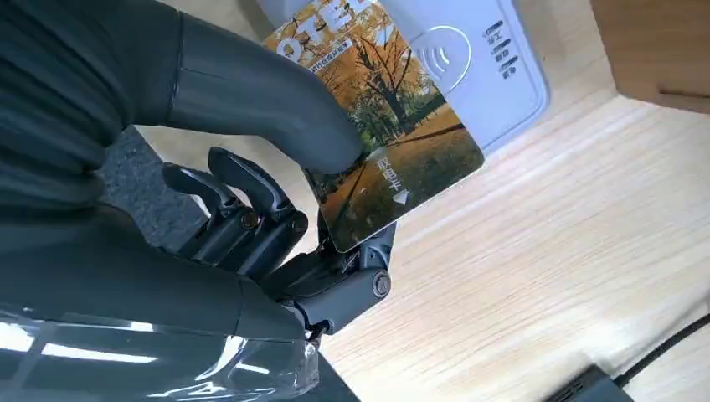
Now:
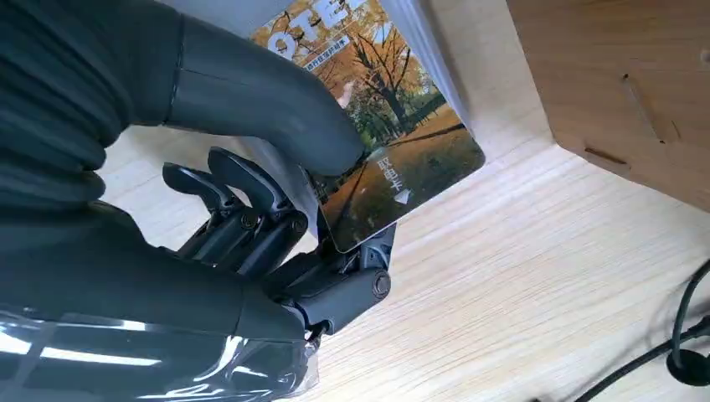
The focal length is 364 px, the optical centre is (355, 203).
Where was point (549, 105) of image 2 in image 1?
[616, 52]
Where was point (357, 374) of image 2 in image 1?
[420, 343]
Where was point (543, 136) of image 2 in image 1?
[608, 86]
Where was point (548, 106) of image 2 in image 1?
[615, 54]
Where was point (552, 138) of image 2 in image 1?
[615, 89]
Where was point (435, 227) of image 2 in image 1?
[500, 186]
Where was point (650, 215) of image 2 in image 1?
out of view
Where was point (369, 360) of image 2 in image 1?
[433, 328]
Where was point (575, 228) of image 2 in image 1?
[638, 182]
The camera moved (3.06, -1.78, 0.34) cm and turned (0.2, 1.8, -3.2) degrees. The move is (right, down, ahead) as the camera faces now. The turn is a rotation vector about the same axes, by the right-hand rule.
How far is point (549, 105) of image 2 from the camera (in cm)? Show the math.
Match in image 1: (616, 52)
Lens distortion: small
Without the rotation = (616, 52) rotated by (-0.2, -1.8, 3.2) degrees = (606, 71)
Disparity in x = 606 - 549 = 57 px
Pixels from centre = 606 - 355 = 251 px
Depth = (focal length * move right - pixels from centre * move ahead) / disparity = (364 * 3.06 - 251 * 0.34) / 57 = (1113.84 - 85.34) / 57 = 1028.5 / 57 = 18.0 cm
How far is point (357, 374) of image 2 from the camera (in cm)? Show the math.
Match in image 1: (420, 343)
Lens distortion: small
Without the rotation = (420, 343) rotated by (-0.2, -1.8, 3.2) degrees = (400, 347)
Disparity in x = 400 - 357 = 43 px
Pixels from centre = 400 - 355 = 45 px
Depth = (focal length * move right - pixels from centre * move ahead) / disparity = (364 * 3.06 - 45 * 0.34) / 43 = (1113.84 - 15.3) / 43 = 1098.54 / 43 = 25.5 cm
